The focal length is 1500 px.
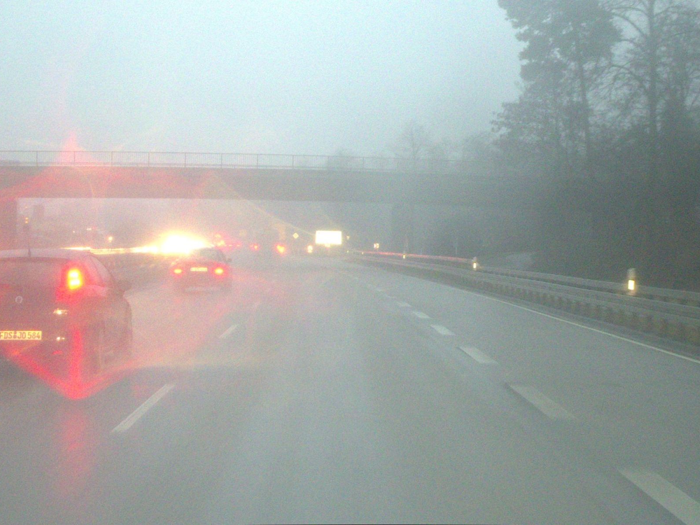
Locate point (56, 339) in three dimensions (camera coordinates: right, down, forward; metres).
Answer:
(-2.99, 0.78, 15.31)

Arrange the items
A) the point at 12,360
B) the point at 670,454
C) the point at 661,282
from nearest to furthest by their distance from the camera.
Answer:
the point at 670,454 < the point at 12,360 < the point at 661,282

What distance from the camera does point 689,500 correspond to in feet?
30.1

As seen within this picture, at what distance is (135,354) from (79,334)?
2.32 feet

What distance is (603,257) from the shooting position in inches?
1196

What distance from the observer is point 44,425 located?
15.2 meters

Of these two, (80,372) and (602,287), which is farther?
(602,287)

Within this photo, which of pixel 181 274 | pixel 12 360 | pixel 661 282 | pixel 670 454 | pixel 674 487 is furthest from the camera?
pixel 181 274

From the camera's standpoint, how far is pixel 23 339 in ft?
50.2

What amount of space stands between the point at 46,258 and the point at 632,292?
680 inches

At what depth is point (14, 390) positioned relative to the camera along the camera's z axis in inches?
599

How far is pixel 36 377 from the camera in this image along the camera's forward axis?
15304mm

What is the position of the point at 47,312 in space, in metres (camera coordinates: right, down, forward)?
(-3.09, 0.51, 15.32)

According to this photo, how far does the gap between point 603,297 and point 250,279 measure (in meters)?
16.1

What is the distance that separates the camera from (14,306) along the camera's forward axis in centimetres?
1535

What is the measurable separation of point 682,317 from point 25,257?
57.7 feet

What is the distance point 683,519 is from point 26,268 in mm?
8728

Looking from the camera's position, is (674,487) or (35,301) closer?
(674,487)

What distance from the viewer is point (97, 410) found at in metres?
13.2

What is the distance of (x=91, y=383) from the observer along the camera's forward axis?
1537 centimetres

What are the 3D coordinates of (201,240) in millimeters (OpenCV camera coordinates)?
(-4365, -638, 44039)

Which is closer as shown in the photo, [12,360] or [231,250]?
[12,360]

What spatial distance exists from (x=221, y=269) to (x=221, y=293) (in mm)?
711
